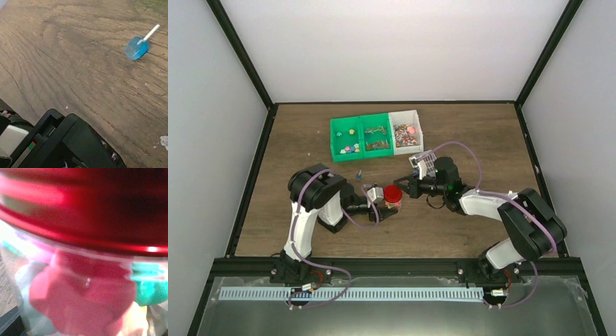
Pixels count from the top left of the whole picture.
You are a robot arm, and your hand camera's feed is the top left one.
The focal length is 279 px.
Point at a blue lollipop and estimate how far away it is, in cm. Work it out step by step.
Pixel: (138, 47)
Endpoints: (127, 57), (159, 25)
Span in pixels = √((159 - 127)² + (57 - 25)²) = 45 px
True span ≈ 4.3 cm
Distance from the camera = focal length · true span / span in pixels = 279 · 4.3 / 45 = 26.7 cm
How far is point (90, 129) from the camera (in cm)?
17.5
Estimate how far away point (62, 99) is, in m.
0.314
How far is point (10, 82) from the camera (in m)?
0.416
